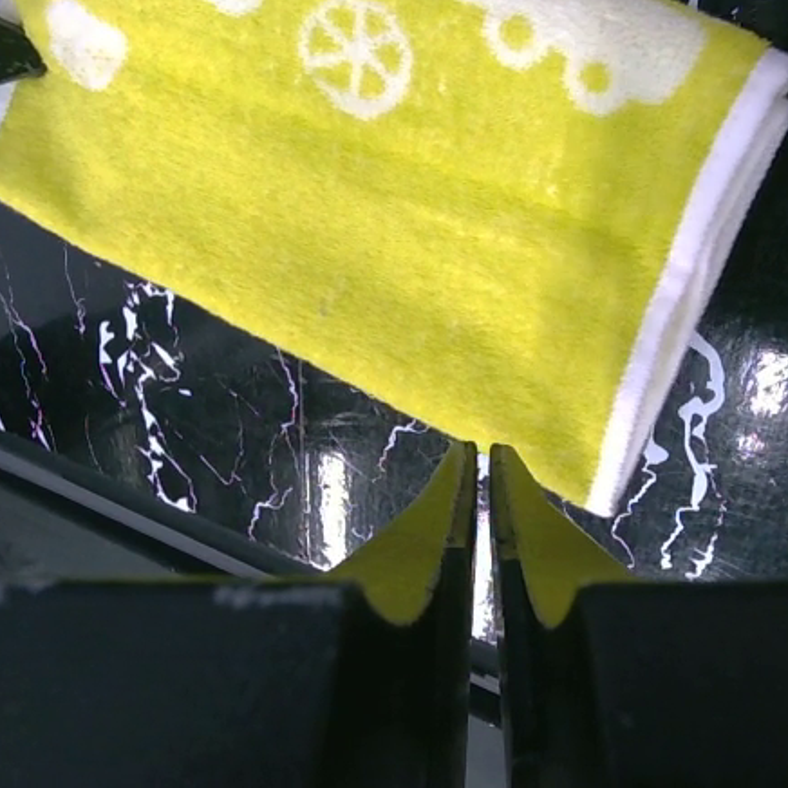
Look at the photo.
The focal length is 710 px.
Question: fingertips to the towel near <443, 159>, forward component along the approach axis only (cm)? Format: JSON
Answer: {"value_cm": 8.1}

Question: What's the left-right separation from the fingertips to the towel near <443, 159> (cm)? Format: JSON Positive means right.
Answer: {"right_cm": -1.0}

